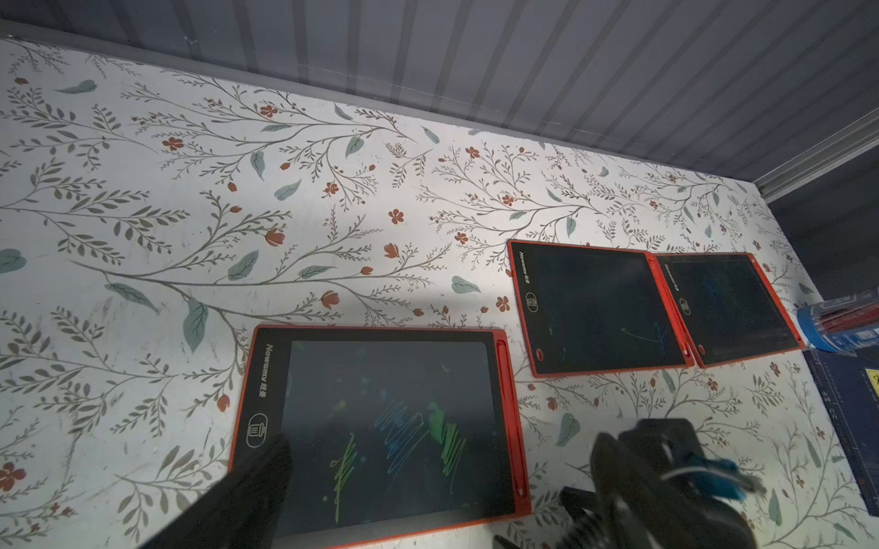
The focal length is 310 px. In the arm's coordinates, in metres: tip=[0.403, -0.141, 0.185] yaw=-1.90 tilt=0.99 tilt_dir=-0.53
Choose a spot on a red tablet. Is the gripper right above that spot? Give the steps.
Red tablet: pixel (380, 427)
Where the gripper would land: (378, 448)
Offset right in the image ≈ 0.001 m
Offset up in the image ≈ 0.013 m
Image right, in the arm's axes = (cos(yaw), sin(yaw)) = (cos(-1.90), sin(-1.90)) = (-0.323, -0.946)
Image up, in the arm's axes = (-sin(yaw), cos(yaw)) = (0.946, -0.323)
Move = offset right * image right + offset up * image up = 0.001 * (-0.323, -0.946) + 0.013 * (0.946, -0.323) = (0.012, -0.005) m
New position = tip + move = (0.403, -0.141) + (0.012, -0.005) = (0.415, -0.146) m
Length of the move = sqrt(0.012^2 + (-0.005)^2) = 0.013 m
Lined up (within 0.02 m)? 0.013 < 0.02, so yes
